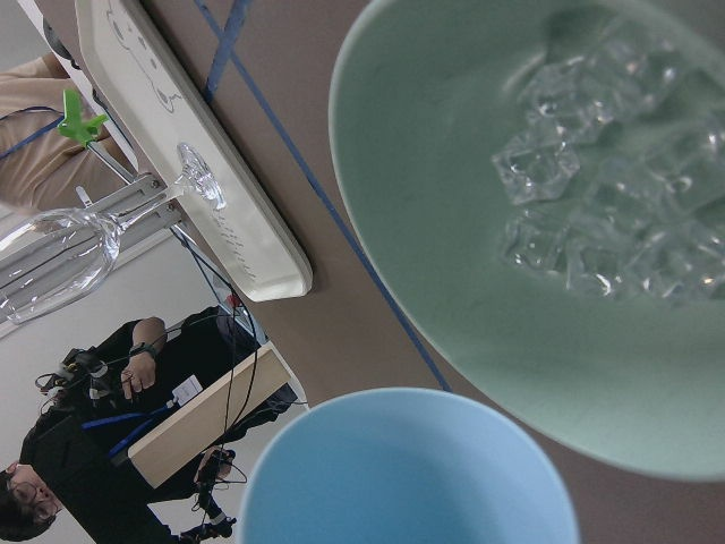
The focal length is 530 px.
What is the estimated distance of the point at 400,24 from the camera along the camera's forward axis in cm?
12.5

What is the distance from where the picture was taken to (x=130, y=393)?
53.02 inches

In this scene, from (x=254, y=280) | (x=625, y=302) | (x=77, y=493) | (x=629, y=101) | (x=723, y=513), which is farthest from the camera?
(x=77, y=493)

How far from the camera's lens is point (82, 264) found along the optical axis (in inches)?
17.31

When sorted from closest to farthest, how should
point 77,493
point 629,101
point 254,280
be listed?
point 629,101
point 254,280
point 77,493

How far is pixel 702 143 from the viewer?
129 mm

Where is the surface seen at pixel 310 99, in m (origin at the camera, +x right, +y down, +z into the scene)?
(-0.027, -0.091, 0.272)

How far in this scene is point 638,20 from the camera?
12.5cm

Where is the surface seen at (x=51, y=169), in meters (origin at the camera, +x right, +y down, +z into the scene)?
(-0.867, -0.294, 1.464)

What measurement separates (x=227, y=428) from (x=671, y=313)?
122.8 centimetres

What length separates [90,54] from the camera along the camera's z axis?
0.531 metres

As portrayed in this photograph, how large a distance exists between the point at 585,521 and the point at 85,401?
1.281 meters

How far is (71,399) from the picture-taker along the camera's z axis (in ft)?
3.937

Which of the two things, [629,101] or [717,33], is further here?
[629,101]

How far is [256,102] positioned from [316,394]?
44.6 cm

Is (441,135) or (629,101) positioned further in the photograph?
(441,135)

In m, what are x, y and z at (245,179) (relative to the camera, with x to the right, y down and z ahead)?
(-0.087, -0.071, 0.390)

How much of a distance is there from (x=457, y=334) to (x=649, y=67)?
0.101 meters

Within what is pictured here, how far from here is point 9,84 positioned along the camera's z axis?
1.490 metres

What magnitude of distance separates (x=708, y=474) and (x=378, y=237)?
0.374 ft

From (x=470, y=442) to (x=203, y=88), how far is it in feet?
1.034

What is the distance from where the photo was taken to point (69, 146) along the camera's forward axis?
1.484 meters
